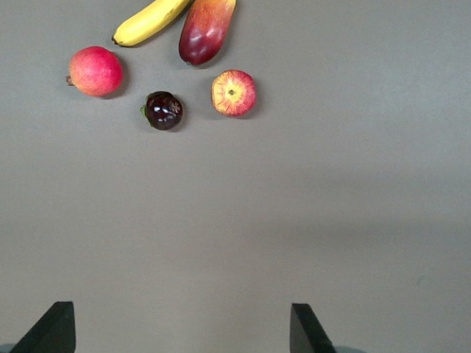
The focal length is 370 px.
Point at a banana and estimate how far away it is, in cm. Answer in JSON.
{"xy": [144, 24], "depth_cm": 56.0}
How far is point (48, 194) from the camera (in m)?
0.65
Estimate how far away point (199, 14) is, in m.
0.53
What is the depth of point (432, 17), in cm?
56.4
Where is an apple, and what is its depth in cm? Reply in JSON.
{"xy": [233, 89], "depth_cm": 53.9}
